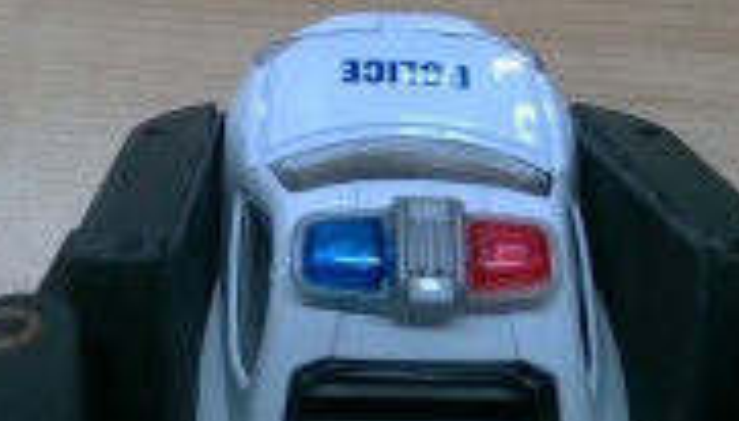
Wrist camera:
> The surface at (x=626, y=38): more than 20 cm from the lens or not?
nope
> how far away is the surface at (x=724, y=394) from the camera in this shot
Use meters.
~0.076 m
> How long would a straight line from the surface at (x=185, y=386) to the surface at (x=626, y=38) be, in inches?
~3.5 in
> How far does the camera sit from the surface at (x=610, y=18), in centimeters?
~13.6 cm
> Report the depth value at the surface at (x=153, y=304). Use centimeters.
~7.1 cm
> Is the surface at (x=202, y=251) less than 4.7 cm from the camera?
nope
